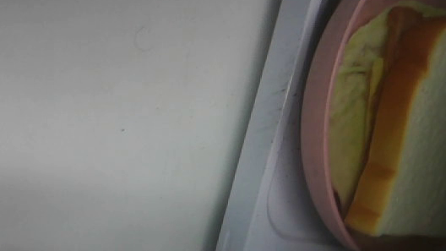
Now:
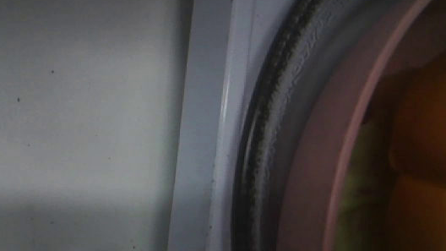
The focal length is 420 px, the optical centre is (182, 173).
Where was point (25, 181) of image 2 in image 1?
[192, 36]
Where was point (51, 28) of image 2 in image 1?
out of view
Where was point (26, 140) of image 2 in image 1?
[196, 12]
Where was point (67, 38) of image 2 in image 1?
out of view
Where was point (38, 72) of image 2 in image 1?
out of view
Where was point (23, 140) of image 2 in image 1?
[194, 12]
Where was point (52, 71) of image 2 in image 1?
out of view
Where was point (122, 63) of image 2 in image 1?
out of view
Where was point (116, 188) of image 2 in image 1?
[235, 53]
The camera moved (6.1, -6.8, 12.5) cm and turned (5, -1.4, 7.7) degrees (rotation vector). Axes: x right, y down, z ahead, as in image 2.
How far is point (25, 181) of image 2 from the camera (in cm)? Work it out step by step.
Match in image 1: (192, 36)
Lens distortion: small
Corrected for the turn = (192, 36) rotated by (-5, 1.4, -7.7) degrees = (186, 75)
Parallax in x = 186 − 25 = 161 px
Pixels from centre = 186 − 182 = 4 px
Depth = (focal length × move right − pixels from centre × move ahead) ÷ parallax = (420 × 6.1 − 4 × 12.5) ÷ 161 = (2562 − 50) ÷ 161 = 2512 ÷ 161 = 15.6 cm
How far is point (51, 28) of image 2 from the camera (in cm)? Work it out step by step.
Match in image 1: out of view, so can't triangulate
Depth by eye ≈ 16.0 cm
